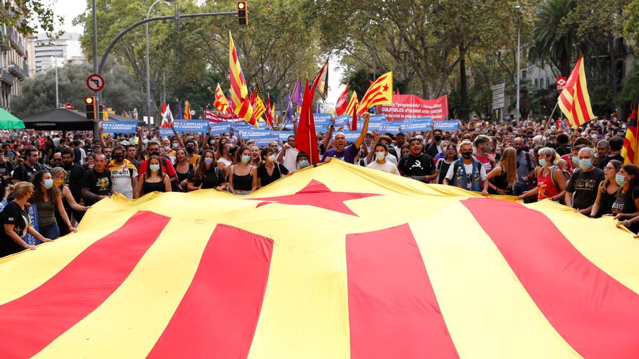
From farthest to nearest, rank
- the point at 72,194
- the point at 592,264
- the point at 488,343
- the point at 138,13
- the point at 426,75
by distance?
the point at 138,13 > the point at 426,75 > the point at 72,194 > the point at 592,264 > the point at 488,343

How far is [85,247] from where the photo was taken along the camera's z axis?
7234mm

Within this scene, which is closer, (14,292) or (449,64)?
(14,292)

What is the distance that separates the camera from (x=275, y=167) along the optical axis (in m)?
10.2

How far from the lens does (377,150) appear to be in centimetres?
1000

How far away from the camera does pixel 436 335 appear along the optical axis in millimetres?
5234

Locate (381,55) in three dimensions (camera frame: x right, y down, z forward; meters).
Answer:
(5.22, -10.58, 60.53)

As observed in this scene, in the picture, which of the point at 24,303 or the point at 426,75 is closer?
the point at 24,303

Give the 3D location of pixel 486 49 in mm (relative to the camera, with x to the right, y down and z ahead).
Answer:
(8879, -6889, 37781)

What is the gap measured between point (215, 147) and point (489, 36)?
21.9 meters

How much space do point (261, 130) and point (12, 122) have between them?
7722mm

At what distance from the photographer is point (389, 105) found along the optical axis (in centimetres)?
2162

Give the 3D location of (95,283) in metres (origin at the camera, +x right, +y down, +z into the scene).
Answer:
(-2.00, 0.93, 6.36)

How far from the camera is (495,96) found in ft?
90.1

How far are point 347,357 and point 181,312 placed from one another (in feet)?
4.84

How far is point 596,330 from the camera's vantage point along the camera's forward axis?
17.6ft

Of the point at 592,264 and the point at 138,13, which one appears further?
the point at 138,13

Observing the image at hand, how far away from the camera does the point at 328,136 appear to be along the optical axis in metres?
12.1

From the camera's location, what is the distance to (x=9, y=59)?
239 feet

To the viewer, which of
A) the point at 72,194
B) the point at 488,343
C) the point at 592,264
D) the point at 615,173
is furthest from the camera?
the point at 72,194

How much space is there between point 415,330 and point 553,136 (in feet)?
47.5

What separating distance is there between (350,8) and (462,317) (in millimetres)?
33263

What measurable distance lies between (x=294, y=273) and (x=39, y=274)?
8.58 ft
